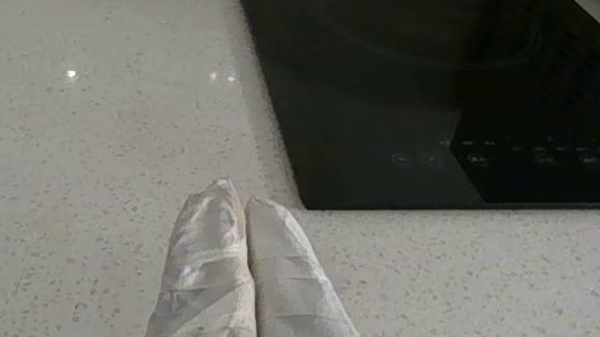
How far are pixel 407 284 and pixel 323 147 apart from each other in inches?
4.65

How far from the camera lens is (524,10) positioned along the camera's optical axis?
0.67 metres

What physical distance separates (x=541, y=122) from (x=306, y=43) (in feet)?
0.59

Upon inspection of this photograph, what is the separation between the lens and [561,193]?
0.45 metres

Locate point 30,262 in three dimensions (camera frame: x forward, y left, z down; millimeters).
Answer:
(332, 136, 47)

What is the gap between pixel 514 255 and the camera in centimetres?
40.3

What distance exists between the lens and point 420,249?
0.39 meters

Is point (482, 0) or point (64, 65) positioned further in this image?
point (482, 0)

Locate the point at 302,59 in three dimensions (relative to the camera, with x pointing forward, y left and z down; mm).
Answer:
(542, 1, -81)

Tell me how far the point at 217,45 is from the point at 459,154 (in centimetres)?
20.2

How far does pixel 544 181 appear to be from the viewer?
45.9 cm

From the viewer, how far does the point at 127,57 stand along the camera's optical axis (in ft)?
1.68

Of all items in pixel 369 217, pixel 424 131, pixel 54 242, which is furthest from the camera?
pixel 424 131

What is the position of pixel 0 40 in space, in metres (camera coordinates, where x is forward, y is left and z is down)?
(0.506, 0.226, -0.098)

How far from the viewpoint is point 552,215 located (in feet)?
1.44

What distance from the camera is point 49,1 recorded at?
569 mm

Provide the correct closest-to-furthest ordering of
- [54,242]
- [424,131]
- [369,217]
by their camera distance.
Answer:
[54,242] < [369,217] < [424,131]

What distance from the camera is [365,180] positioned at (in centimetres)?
43.1

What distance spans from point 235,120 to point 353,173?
88mm

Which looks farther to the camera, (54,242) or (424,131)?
(424,131)

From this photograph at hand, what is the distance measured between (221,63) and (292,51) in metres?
0.06

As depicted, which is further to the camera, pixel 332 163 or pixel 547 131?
pixel 547 131

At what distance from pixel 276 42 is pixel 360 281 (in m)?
0.25
